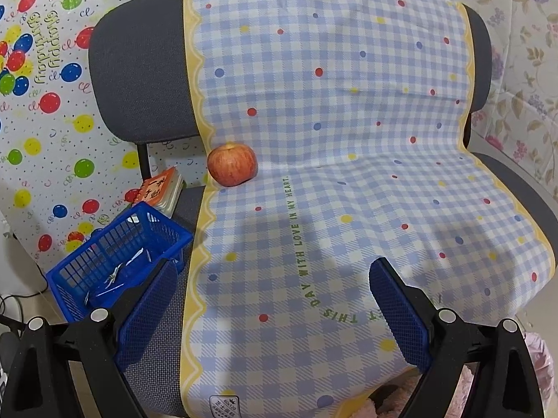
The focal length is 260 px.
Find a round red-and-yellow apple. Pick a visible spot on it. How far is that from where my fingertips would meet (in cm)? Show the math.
Where the fingertips would meet: pixel (270, 258), depth ≈ 13.1 cm
Round red-and-yellow apple: pixel (232, 169), depth ≈ 39.9 cm
Forward = object depth − fingertip depth = 39.9 − 13.1 = 26.8 cm
Right of the fingertips ≈ -6.1 cm
Down from the fingertips ≈ -7.0 cm
Total distance = √(forward² + right² + down²) = √(26.8² + (-6.1)² + (-7.0)²) = 28.4 cm
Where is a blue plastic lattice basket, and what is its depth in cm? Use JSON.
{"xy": [120, 258], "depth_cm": 28.7}
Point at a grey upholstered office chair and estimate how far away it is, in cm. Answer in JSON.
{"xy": [137, 76], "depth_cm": 34.7}
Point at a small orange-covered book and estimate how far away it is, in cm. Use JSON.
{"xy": [160, 190], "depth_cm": 38.3}
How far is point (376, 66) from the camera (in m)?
0.380
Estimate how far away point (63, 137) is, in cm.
39.8
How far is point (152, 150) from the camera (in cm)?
50.4
